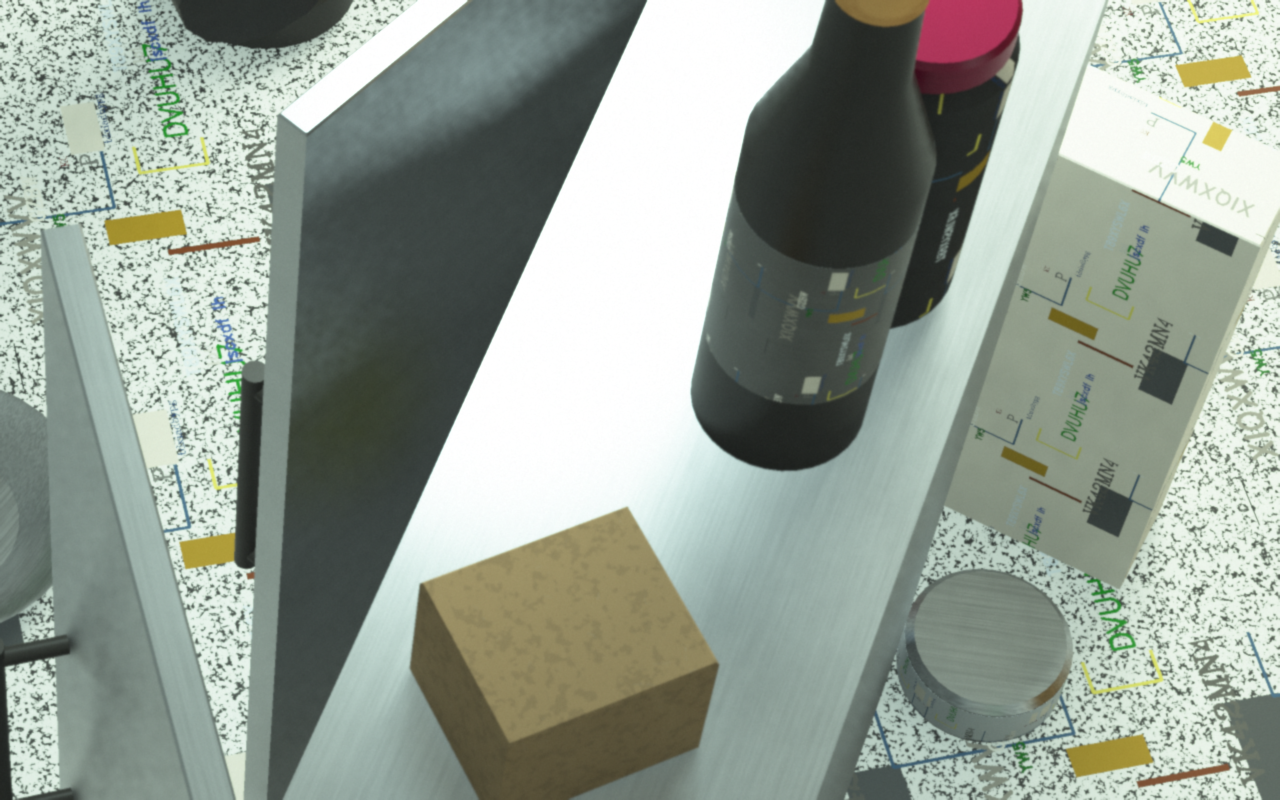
**Question:** Tell me how far it is between the can at 984,655 and the box at 562,662.
A: 0.5 m
B: 0.2 m
C: 0.3 m
D: 0.8 m
**Answer:** D

**Question:** Tell me how far it is between pixel 316,19 and pixel 713,163.
A: 0.5 m
B: 0.8 m
C: 0.3 m
D: 0.2 m
**Answer:** B

**Question:** Tell me how far it is between pixel 346,12 and pixel 374,502.
A: 2.7 m
B: 5.8 m
C: 0.6 m
D: 1.2 m
**Answer:** C

**Question:** Tell me how far it is between pixel 268,208 and pixel 363,150.
A: 0.7 m
B: 0.9 m
**Answer:** A

**Question:** Does the box at 562,662 fall at a range of less than 0.6 m from the camera?
A: No
B: Yes
**Answer:** A

**Question:** depth from camera for pixel 363,150
A: 0.2 m
B: 1.4 m
C: 0.4 m
D: 0.7 m
**Answer:** B

